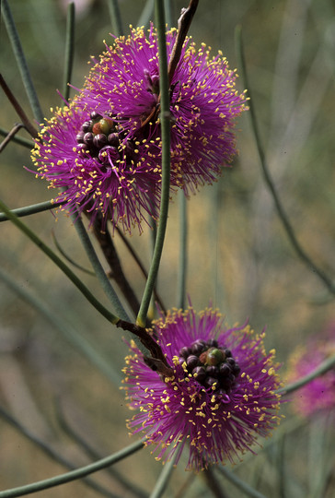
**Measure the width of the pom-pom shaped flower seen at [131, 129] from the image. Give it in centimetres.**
4.6 centimeters.

